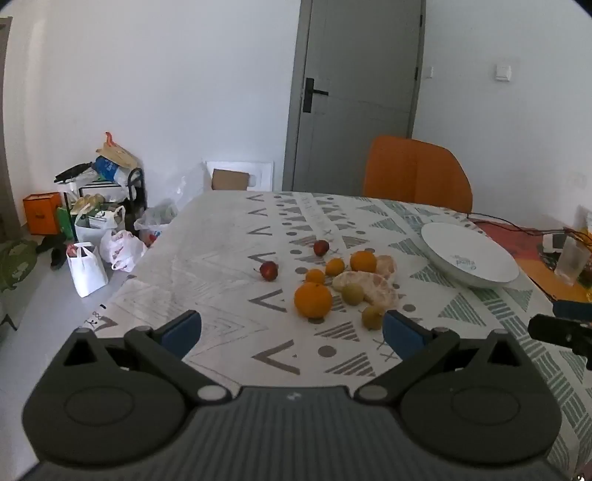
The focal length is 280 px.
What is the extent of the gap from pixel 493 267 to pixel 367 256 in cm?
27.1

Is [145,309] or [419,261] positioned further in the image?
[419,261]

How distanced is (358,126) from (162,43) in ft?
4.787

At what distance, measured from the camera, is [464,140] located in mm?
1206

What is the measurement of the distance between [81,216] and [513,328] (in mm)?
2041

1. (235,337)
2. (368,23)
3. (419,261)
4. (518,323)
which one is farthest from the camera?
(368,23)

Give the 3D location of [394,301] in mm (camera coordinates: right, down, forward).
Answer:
(124, 68, 321)

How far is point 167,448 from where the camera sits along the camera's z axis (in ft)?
0.125

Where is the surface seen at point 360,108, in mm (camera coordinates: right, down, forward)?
(447, -930, 1647)

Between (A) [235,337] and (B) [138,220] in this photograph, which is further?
(B) [138,220]

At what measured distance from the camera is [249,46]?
1384mm

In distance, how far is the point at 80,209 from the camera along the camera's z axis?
1.463m

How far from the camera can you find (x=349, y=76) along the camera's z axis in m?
1.532

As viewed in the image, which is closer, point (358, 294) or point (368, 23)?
point (358, 294)

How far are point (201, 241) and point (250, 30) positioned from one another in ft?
5.369

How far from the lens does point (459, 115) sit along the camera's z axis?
3.973 ft

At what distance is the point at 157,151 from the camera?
1648 mm

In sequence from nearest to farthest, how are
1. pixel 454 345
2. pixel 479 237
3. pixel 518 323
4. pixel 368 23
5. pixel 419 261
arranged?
pixel 454 345
pixel 518 323
pixel 419 261
pixel 479 237
pixel 368 23

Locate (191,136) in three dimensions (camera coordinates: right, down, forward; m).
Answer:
(-0.682, -0.732, 1.634)

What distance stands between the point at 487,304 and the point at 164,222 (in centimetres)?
171.2

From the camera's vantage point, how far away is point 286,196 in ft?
2.080

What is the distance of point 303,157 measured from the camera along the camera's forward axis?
5.848 ft

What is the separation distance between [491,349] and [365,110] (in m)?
1.900
